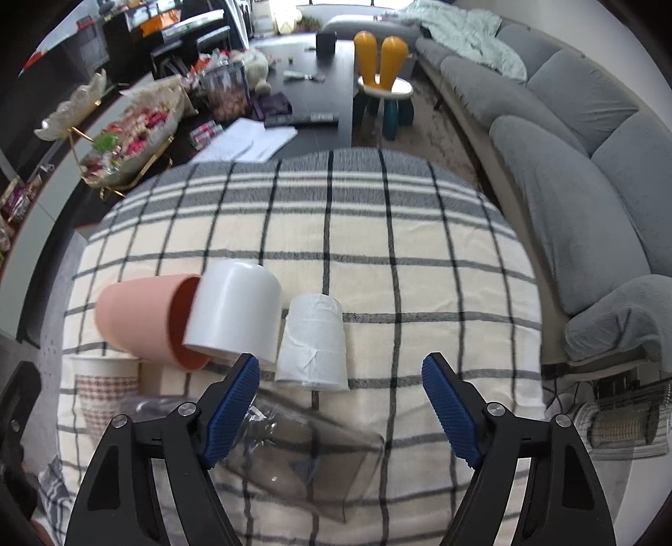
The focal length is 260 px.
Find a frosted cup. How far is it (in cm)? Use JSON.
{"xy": [311, 359], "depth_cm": 15.8}
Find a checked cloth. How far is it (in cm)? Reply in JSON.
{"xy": [425, 268], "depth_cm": 23.4}
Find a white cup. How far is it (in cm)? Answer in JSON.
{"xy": [236, 310], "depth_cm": 15.2}
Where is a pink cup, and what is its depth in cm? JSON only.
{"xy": [141, 315], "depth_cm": 14.1}
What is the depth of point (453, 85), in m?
0.844
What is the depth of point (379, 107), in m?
1.172
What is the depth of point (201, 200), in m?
0.262
